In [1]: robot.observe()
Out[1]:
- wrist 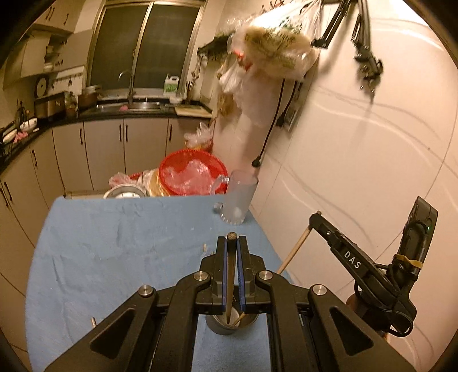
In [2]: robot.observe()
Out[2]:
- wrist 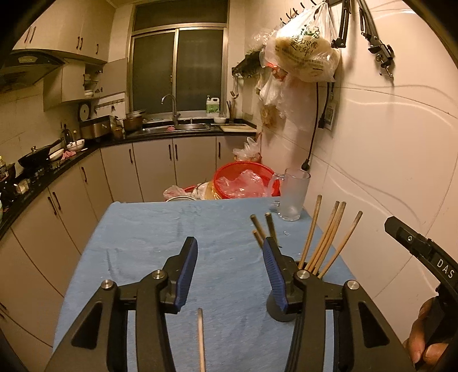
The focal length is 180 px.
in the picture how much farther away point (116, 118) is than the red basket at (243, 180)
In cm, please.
Approx. 66.5 cm.
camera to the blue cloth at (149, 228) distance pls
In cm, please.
Approx. 46.1 cm.
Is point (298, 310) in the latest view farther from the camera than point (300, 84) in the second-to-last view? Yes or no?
No.
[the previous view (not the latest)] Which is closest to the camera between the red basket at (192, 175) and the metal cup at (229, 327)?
The metal cup.
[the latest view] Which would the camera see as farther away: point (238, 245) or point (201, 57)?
Point (201, 57).
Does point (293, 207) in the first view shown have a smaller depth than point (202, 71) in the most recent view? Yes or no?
Yes.
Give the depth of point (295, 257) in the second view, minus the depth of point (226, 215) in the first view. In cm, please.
-13.3 cm.
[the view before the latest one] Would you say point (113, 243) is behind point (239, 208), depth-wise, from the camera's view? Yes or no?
No.
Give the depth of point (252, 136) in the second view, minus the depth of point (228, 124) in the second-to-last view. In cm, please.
39.6 cm.
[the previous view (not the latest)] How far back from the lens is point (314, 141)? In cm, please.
Approx. 46.0 cm.
